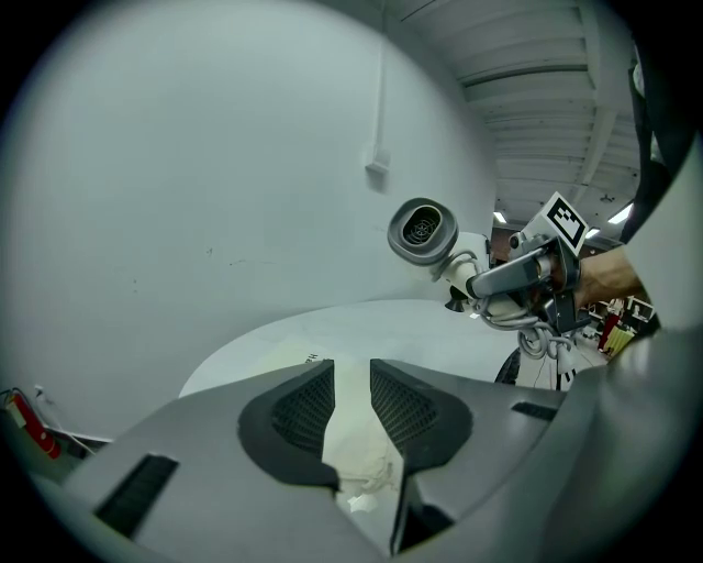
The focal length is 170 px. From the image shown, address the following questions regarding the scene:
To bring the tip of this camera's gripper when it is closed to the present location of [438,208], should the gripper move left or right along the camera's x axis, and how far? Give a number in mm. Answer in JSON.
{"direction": "right", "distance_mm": 77}

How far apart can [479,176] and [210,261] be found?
6.269 ft

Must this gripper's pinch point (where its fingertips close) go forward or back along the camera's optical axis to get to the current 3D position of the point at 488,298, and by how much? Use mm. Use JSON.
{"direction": "forward", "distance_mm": 35}

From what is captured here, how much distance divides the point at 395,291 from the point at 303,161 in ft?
2.222

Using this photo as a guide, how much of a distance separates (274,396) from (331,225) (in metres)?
0.532

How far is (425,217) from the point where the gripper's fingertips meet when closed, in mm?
146

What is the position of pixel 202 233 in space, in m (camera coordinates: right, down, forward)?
(-0.382, -0.124, 0.331)

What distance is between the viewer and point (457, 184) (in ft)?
2.986

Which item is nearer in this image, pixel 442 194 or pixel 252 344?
pixel 252 344

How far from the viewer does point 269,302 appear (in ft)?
1.583

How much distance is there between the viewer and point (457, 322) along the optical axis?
590 mm

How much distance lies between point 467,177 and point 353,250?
1.153m

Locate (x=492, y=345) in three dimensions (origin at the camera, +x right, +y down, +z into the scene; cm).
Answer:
(46.8, 21.2, 42.9)

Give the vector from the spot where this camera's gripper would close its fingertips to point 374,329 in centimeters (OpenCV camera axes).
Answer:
(6.3, 9.6, 39.5)

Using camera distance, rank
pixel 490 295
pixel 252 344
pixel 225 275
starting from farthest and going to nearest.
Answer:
pixel 225 275 > pixel 252 344 > pixel 490 295

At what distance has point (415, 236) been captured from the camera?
158mm

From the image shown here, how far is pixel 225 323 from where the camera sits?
41.5 centimetres

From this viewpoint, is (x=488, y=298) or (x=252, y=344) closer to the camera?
(x=488, y=298)

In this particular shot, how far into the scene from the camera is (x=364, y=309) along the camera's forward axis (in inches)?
25.09

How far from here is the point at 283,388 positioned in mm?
69

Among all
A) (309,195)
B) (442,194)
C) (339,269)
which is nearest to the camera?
(309,195)

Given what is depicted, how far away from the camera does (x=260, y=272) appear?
44.7cm

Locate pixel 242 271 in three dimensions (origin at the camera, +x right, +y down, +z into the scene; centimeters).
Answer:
(-30.7, -3.0, 41.5)

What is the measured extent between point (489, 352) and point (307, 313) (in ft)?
1.976

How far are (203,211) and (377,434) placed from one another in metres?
0.592

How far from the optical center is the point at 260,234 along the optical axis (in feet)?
1.383

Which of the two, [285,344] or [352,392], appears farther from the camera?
[285,344]
